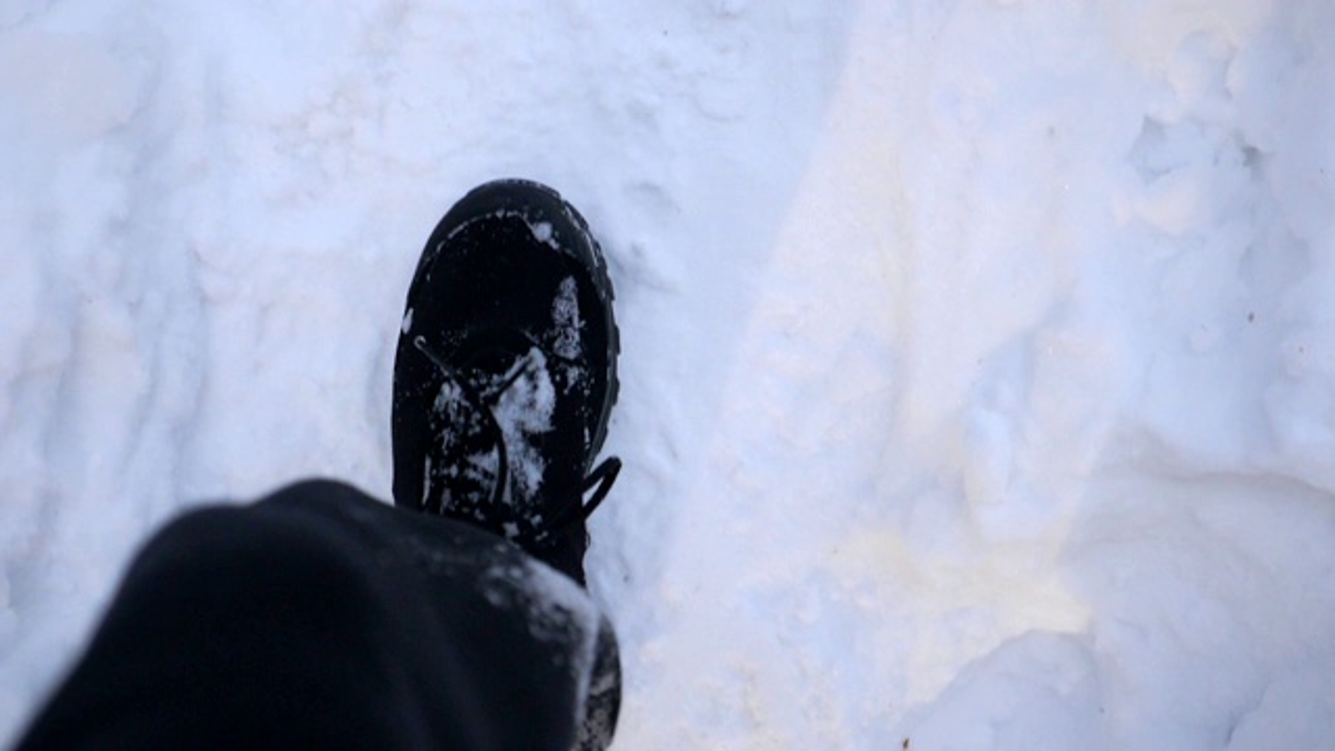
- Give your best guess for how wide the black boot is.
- Approx. 11.2cm
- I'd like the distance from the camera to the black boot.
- Approx. 95.1cm
